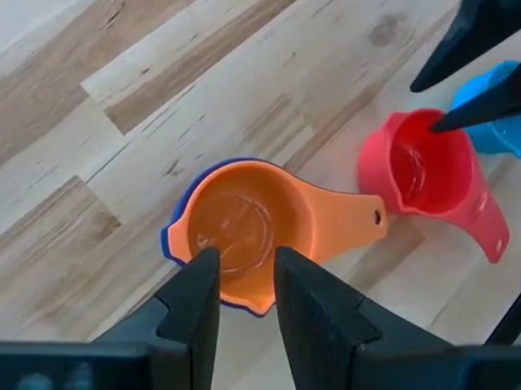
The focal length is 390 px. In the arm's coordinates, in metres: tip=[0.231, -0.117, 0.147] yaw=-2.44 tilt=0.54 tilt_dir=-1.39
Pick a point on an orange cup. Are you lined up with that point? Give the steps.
Orange cup: at (238, 230)
Spot straight below the gripper: (170, 253)
Error right in the picture ≈ 0.048 m
Error up in the picture ≈ 0.015 m
Picture right, in the arm's axes = (cos(yaw), sin(yaw)) = (cos(-2.44), sin(-2.44)) = (-0.764, -0.645)
Picture up, in the arm's axes = (-sin(yaw), cos(yaw)) = (0.645, -0.764)
Move = error right × picture right + error up × picture up = 0.048 × (-0.764, -0.645) + 0.015 × (0.645, -0.764) = (-0.027, -0.042) m
Target = tip + move = (0.231, -0.117) + (-0.027, -0.042) = (0.204, -0.159) m
Distance to move = √((-0.027)² + (-0.042)²) = 0.050 m
Lined up (within 0.02 m)? 0.050 ≥ 0.02, so no
